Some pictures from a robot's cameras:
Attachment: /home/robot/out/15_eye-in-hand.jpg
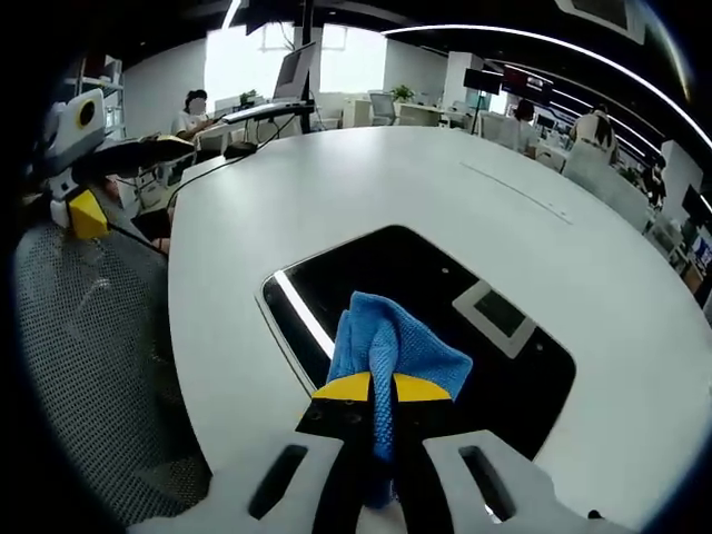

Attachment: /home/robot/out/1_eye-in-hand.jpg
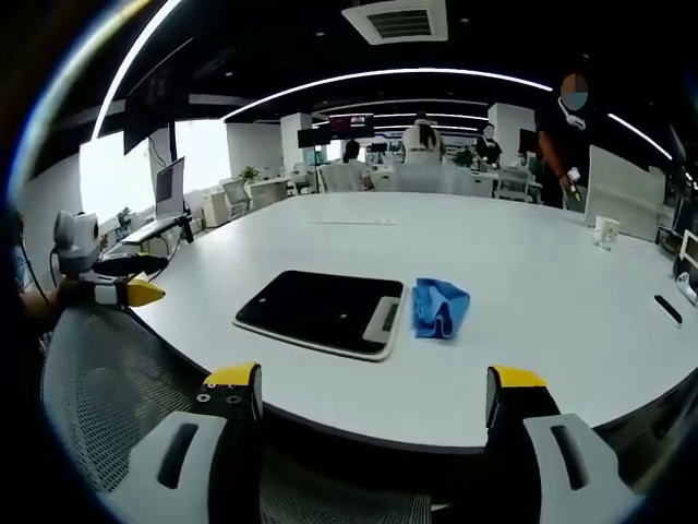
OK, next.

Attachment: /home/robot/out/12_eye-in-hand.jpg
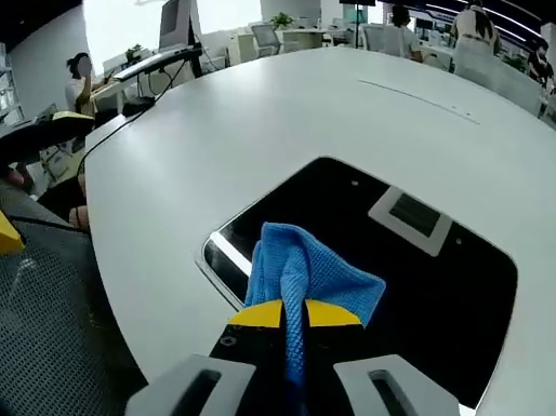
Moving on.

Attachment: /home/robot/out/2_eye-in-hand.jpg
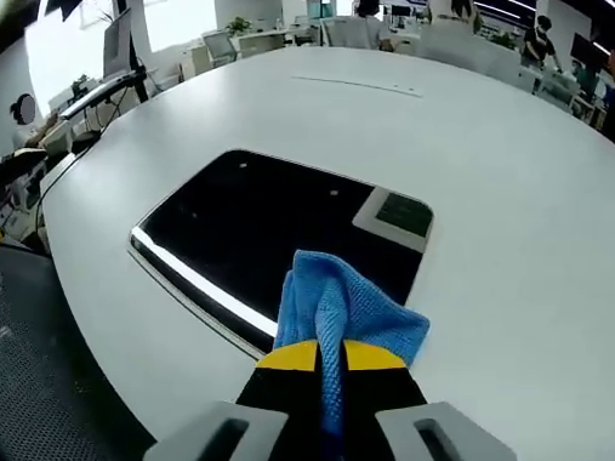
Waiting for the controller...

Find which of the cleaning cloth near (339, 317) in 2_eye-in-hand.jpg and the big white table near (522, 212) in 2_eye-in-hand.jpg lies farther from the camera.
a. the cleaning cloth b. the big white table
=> b. the big white table
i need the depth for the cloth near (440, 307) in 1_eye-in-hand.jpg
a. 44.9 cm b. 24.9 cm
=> b. 24.9 cm
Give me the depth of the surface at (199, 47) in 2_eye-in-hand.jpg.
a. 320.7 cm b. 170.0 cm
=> a. 320.7 cm
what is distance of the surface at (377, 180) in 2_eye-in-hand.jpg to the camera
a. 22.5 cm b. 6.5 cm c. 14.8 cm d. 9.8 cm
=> a. 22.5 cm
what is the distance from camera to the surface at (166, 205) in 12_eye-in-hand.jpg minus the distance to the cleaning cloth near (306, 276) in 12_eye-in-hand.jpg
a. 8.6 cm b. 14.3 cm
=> a. 8.6 cm
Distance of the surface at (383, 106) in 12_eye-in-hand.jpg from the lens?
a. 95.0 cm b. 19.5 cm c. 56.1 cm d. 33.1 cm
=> d. 33.1 cm
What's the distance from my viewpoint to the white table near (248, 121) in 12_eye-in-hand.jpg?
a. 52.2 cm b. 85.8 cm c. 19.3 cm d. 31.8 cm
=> d. 31.8 cm
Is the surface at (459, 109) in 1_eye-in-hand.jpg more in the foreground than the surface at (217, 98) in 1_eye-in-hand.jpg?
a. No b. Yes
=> a. No
